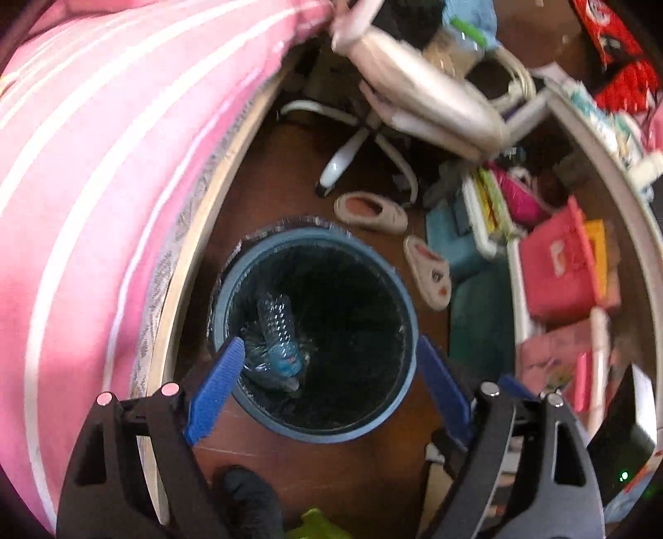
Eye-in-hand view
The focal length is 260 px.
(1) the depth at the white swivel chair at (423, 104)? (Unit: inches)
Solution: 15.1
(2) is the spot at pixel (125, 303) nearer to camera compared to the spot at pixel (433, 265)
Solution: yep
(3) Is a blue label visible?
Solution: yep
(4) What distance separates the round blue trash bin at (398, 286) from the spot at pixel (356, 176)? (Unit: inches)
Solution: 23.4
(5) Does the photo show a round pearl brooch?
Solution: nope
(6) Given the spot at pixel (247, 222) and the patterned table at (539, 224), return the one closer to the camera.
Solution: not found
